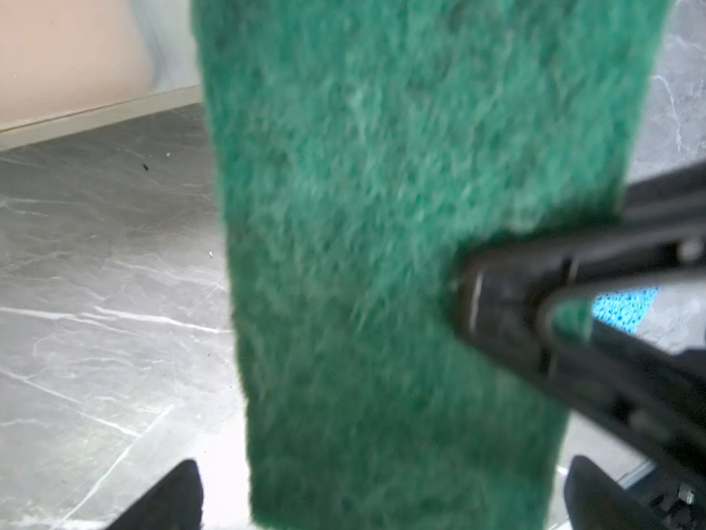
[request] Which way and how far, horizontally and vertically, to line the fingers up with the green sponge in centimetres? Return JSON. Use signs: + is left and down.
[reply] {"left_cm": -0.6, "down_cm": -8.6}
